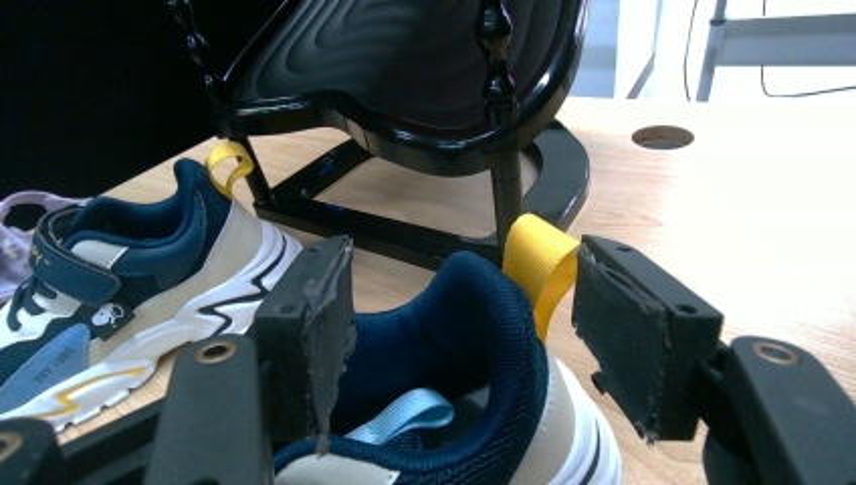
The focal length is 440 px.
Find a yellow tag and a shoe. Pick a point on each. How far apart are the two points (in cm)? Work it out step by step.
Yellow tag: pixel (540, 257), depth: about 12.5 cm
Shoe: pixel (156, 273), depth: about 23.9 cm
Gap across the image: about 18.1 cm
Depth gap = 23.9 - 12.5 = 11.4 cm
Straight-line distance = sqrt(gap across the image^2 + depth gap^2) = sqrt(18.1^2 + 11.4^2) = 21.4 cm
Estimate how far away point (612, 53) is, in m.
1.52
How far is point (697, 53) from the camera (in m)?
1.49
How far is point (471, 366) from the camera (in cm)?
15.6
